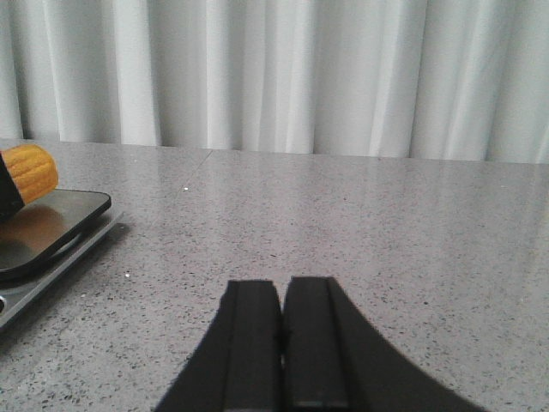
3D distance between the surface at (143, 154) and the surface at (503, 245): 510 mm
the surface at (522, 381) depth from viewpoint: 239 mm
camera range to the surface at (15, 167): 323 mm
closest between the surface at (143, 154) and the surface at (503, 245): the surface at (503, 245)
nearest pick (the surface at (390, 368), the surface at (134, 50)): the surface at (390, 368)
